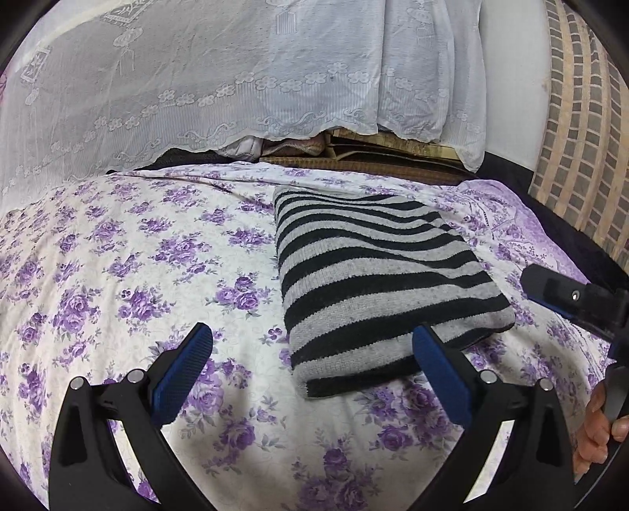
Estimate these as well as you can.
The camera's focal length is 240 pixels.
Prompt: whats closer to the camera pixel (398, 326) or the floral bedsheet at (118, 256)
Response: Going with pixel (398, 326).

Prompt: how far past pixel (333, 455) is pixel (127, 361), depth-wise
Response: About 2.9 centimetres further away.

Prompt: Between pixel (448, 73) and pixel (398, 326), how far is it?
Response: I get 79.2 centimetres.

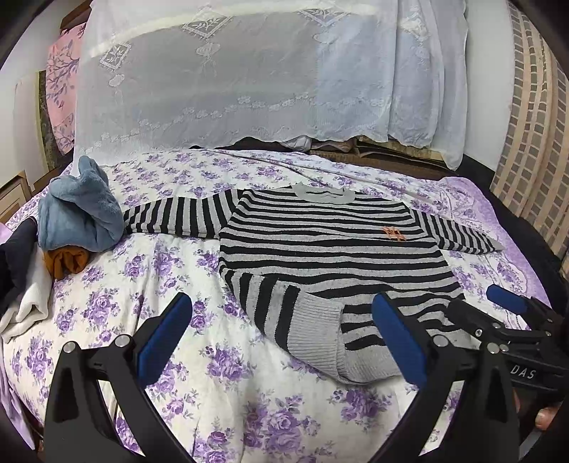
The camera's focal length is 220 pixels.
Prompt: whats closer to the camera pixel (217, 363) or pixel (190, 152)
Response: Going with pixel (217, 363).

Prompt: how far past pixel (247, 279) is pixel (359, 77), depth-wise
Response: About 35.4 centimetres further away.

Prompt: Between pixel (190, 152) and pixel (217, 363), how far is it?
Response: I get 74.9 centimetres.

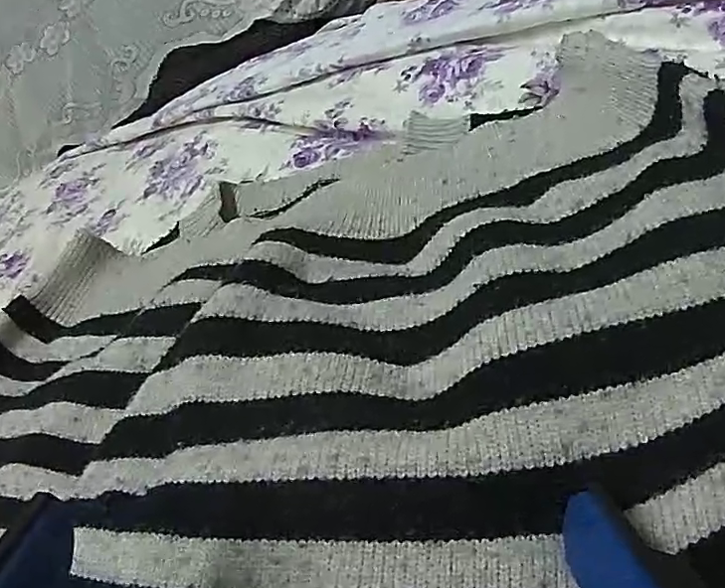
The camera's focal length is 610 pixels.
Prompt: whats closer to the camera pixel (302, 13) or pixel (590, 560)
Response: Going with pixel (590, 560).

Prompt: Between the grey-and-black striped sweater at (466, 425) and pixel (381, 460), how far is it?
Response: I get 2.1 centimetres.

